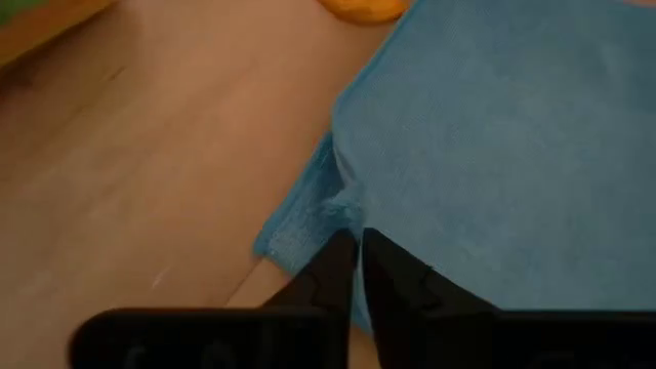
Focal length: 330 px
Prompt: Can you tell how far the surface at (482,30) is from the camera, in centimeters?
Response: 20.7 centimeters

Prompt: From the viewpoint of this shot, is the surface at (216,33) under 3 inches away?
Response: no

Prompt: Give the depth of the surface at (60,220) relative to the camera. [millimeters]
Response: 129 millimeters

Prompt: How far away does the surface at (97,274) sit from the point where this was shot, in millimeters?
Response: 127 millimeters

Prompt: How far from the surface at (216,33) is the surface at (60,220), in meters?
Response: 0.111 meters

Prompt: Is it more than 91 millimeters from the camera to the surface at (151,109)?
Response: yes

